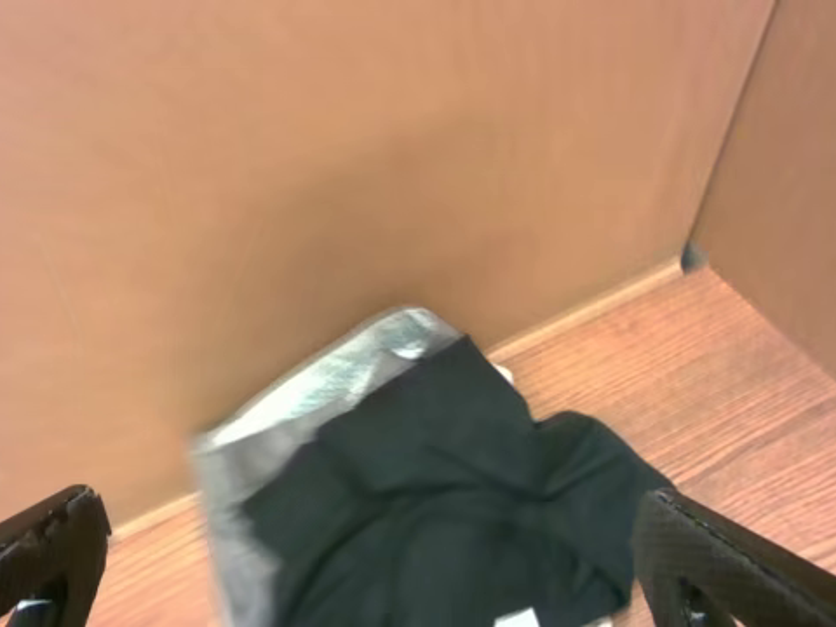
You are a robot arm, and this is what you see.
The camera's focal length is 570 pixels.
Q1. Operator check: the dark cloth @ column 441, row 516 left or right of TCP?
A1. Right.

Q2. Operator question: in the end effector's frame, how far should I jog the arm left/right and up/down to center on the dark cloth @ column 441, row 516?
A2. 48 millimetres to the right, then 219 millimetres down.

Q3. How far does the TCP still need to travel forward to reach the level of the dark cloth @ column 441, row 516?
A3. 223 millimetres.

